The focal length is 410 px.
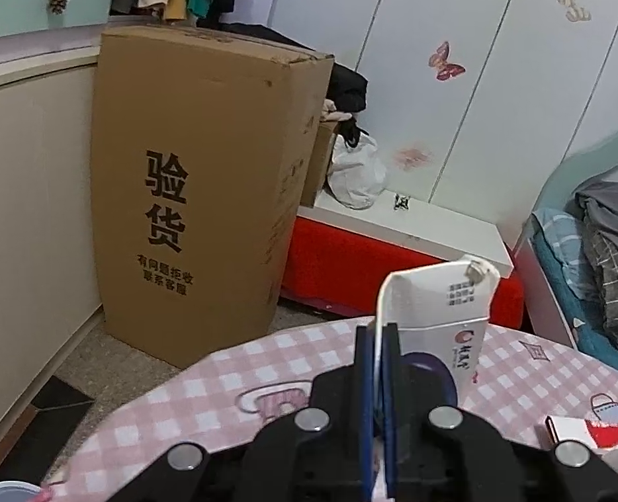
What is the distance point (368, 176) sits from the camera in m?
1.200

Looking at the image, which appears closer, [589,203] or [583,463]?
[583,463]

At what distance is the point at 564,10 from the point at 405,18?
1.800ft

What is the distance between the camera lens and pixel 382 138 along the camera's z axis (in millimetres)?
1352

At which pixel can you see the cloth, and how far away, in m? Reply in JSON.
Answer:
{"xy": [587, 431], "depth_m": 0.233}

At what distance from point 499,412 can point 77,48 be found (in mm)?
1007

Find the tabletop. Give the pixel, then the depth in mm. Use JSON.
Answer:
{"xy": [236, 388], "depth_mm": 239}

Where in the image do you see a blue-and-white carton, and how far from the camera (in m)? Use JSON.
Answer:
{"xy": [448, 315], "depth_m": 0.138}

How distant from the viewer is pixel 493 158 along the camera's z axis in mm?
1284

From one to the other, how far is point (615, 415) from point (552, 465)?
31.0cm

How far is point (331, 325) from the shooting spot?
30.5 centimetres

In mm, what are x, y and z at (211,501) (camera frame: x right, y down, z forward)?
(-20, 48, 66)

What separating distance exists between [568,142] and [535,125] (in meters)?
0.143

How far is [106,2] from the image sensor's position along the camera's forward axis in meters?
0.740

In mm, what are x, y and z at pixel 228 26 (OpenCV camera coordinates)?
(-263, -662, 1070)

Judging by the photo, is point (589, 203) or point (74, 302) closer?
point (74, 302)

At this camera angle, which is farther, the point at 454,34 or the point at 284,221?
the point at 454,34

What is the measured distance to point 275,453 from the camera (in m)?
0.070

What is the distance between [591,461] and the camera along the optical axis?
0.182 feet

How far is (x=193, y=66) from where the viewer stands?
65.9 centimetres
